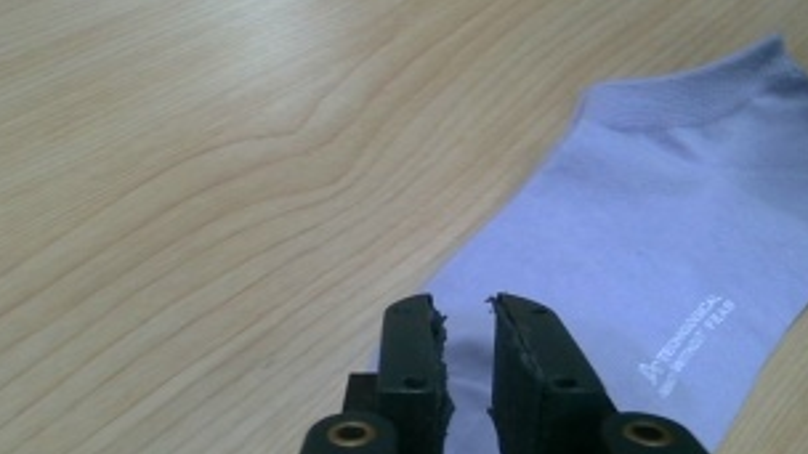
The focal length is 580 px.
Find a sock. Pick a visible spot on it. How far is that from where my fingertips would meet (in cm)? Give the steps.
Where the fingertips would meet: pixel (453, 349), depth ≈ 11.4 cm
Sock: pixel (721, 184), depth ≈ 18.5 cm
Forward = object depth − fingertip depth = 18.5 − 11.4 = 7.1 cm
Right of the fingertips ≈ 9.3 cm
Down from the fingertips ≈ -4.8 cm
Straight-line distance = √(forward² + right² + down²) = √(7.1² + 9.3² + (-4.8)²) = 12.6 cm
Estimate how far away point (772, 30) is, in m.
0.227
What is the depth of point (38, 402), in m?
0.143
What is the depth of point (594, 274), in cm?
16.5
